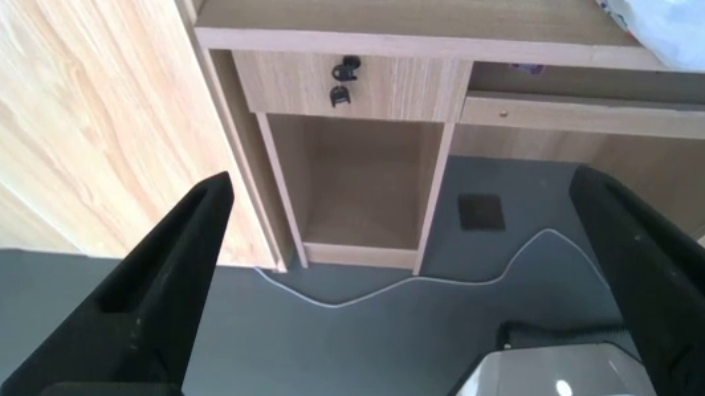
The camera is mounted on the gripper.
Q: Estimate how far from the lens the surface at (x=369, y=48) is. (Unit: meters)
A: 0.480 meters
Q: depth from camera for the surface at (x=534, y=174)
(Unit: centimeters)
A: 121.2 centimeters
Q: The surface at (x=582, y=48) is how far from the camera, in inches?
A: 18.2 inches
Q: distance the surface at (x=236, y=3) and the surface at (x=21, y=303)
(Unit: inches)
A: 38.1 inches
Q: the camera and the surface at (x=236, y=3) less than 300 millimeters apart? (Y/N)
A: N
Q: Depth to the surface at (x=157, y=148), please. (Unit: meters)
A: 0.660 meters
